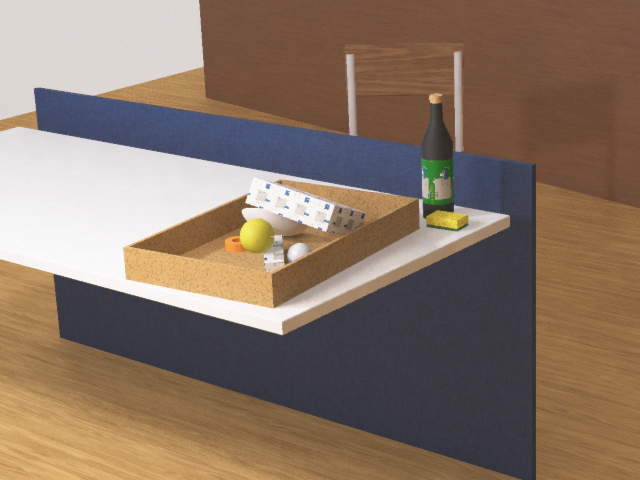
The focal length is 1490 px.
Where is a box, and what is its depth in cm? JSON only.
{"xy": [304, 207], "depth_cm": 327.4}
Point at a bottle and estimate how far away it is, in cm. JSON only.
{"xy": [437, 162], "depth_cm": 355.0}
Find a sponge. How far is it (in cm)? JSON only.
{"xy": [447, 220], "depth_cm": 351.3}
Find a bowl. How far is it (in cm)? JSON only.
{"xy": [275, 221], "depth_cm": 342.5}
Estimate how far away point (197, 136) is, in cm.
435.6
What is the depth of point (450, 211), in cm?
360.0
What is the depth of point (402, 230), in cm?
347.5
